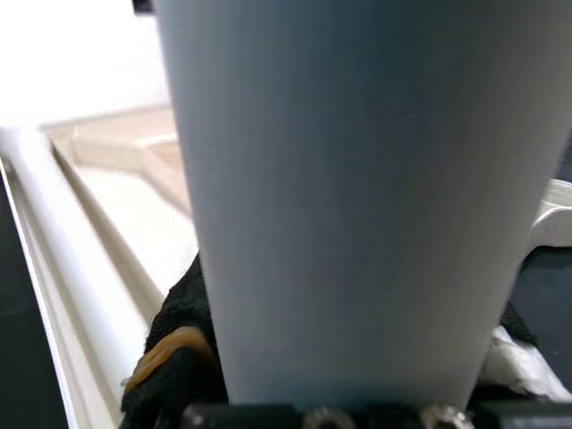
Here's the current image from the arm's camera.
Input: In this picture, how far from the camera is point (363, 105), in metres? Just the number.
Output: 0.042
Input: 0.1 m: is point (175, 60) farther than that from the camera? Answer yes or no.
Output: No.
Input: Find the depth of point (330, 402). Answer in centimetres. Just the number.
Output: 6.3
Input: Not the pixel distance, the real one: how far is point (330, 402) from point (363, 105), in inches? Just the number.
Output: 2.0
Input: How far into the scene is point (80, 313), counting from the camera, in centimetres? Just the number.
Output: 18.6
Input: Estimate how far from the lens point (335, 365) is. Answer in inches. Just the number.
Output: 2.4
